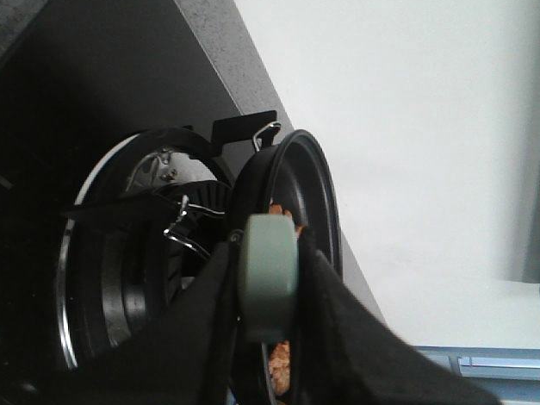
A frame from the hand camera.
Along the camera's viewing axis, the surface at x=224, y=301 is 92 millimeters out.
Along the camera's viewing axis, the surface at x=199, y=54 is 331 millimeters out.
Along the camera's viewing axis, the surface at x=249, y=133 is 281 millimeters out.
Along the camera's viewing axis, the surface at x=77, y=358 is 193 millimeters out.
